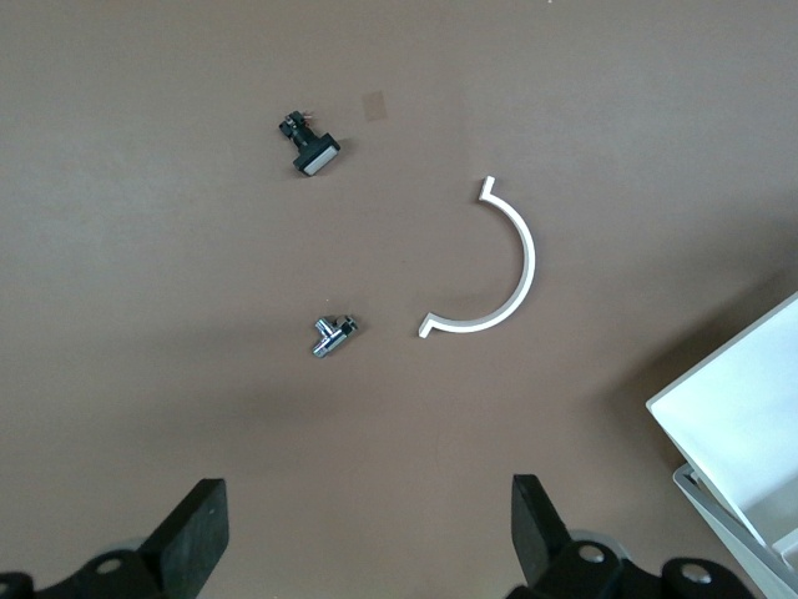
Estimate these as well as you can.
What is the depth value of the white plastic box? Roughly 525 millimetres.
